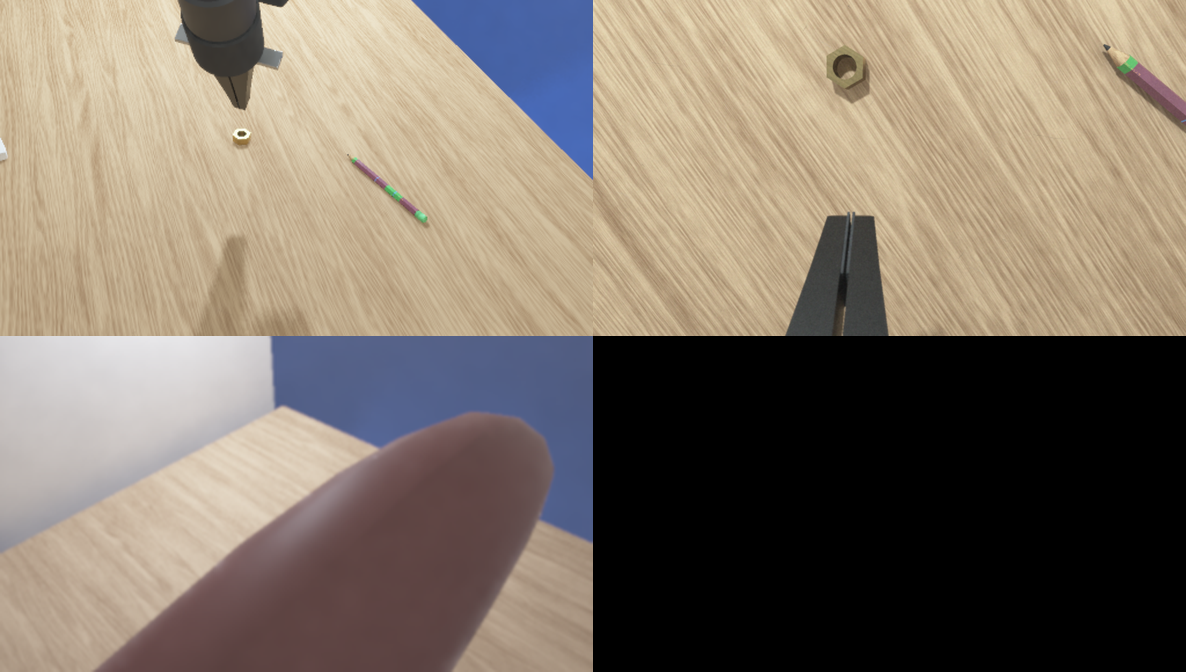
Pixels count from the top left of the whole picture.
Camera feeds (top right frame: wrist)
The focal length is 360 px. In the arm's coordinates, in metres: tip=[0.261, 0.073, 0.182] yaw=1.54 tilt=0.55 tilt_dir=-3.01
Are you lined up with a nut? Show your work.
Nut: at (837, 60)
Spot straight below the gripper: (885, 174)
Offset right in the image ≈ -0.026 m
Offset up in the image ≈ 0.062 m
Image right, in the arm's axes = (cos(yaw), sin(yaw)) = (cos(1.54), sin(1.54)) = (0.031, 1.000)
Image up, in the arm's axes = (-sin(yaw), cos(yaw)) = (-1.000, 0.031)
Move = offset right · image right + offset up · image up = -0.026 · (0.031, 1.000) + 0.062 · (-1.000, 0.031) = (-0.063, -0.024) m
Goal = tip + move = (0.261, 0.073) + (-0.063, -0.024) = (0.198, 0.049) m
Length of the move = √((-0.063)² + (-0.024)²) = 0.067 m
Lined up (within 0.02 m)? 0.067 ≥ 0.02, so no
